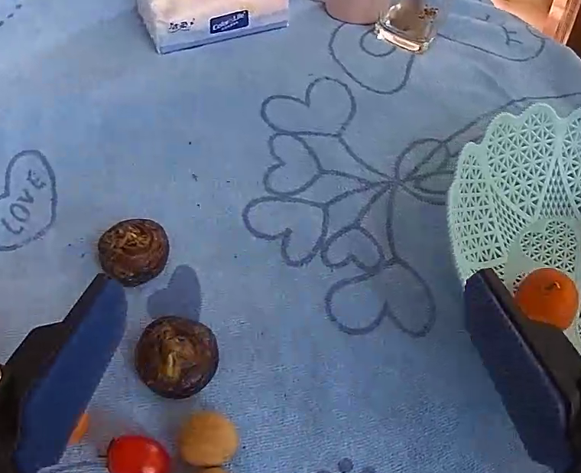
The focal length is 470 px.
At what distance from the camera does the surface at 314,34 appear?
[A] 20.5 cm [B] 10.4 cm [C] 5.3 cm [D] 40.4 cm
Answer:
[D] 40.4 cm
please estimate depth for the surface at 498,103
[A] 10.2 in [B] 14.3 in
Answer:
[B] 14.3 in
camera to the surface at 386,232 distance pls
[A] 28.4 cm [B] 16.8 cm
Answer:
[A] 28.4 cm
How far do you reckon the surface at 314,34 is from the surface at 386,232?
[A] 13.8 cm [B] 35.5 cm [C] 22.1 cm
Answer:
[C] 22.1 cm
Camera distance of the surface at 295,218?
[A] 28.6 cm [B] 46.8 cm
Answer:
[A] 28.6 cm
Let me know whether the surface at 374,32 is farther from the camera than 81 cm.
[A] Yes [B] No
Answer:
[B] No
